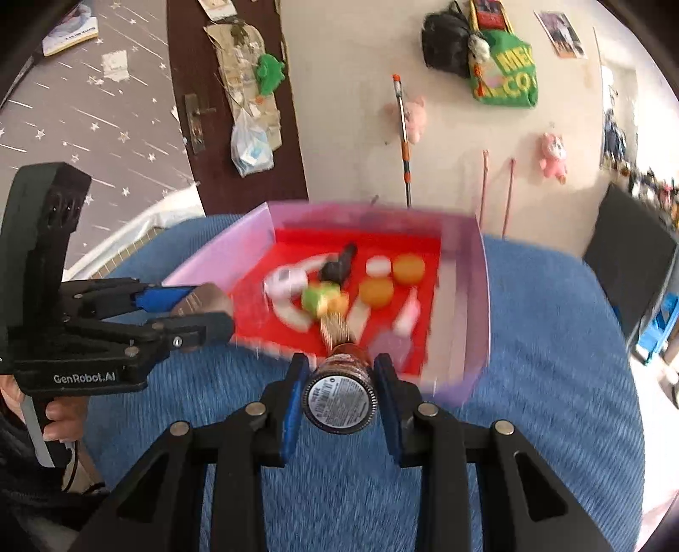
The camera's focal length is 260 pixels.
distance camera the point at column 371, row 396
Around 9.5 cm
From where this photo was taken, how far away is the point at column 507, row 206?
Around 105.4 cm
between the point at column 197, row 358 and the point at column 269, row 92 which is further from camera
The point at column 269, row 92
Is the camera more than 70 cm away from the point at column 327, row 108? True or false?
True
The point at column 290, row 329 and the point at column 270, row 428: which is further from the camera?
The point at column 290, row 329
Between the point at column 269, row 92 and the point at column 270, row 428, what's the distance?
Around 133.9 cm
